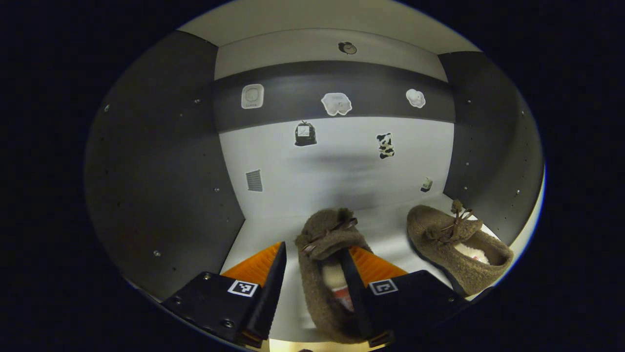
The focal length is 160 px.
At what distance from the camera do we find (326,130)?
0.235 meters

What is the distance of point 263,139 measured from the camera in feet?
0.783

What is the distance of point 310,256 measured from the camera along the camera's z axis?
0.448ft

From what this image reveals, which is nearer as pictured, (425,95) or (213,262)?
(213,262)

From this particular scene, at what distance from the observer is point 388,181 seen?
0.917ft

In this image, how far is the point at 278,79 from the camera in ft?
0.636

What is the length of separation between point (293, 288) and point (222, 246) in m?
0.131

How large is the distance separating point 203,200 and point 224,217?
62mm

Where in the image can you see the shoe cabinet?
(161, 162)

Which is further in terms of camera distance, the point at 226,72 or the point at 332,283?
the point at 226,72

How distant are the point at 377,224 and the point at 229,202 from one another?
0.889 feet

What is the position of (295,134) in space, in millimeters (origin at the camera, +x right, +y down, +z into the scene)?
(-26, -82, 237)

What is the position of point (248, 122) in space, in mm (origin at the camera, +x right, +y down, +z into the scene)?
(-104, -105, 224)

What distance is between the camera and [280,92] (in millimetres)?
204

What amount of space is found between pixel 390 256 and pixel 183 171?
0.303 m

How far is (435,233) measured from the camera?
142mm

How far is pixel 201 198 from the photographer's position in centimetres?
17.2

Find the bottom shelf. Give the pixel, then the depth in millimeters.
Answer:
(273, 230), 270 millimeters
